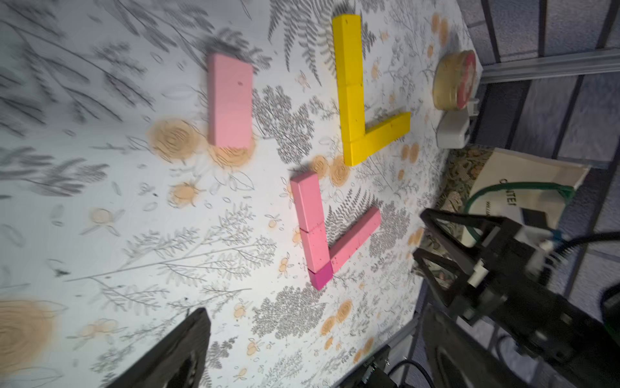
If a grayscale depth render shows close things white and distant things black, which would be blacker, the pink brick at <304, 183> or the pink block at <231, 73>?

The pink brick

Picture a shutter sliding up over the image from the bottom. Which gets covered first: the pink brick at <304, 183> or the pink block at <231, 73>?

The pink brick

